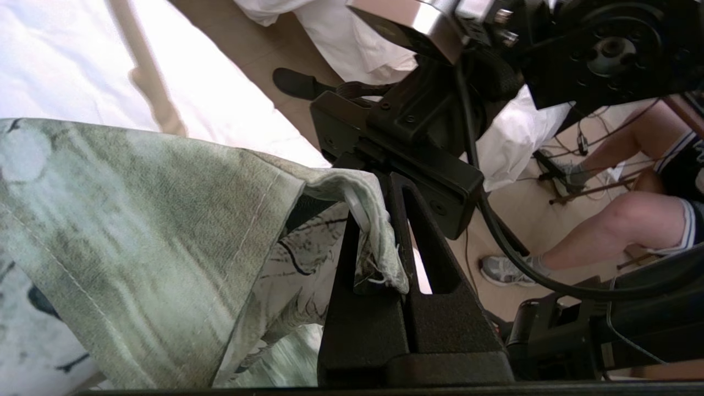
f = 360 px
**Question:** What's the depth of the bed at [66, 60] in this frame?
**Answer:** about 52.3 cm

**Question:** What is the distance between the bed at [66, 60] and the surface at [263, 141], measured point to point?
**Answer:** about 30.4 cm

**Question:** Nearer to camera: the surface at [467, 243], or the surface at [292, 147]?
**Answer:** the surface at [292, 147]

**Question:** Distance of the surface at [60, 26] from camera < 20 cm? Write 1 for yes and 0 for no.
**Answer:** 0

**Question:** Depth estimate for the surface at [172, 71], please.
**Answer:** about 57.9 cm

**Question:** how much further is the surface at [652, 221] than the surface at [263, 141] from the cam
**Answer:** about 46.5 cm

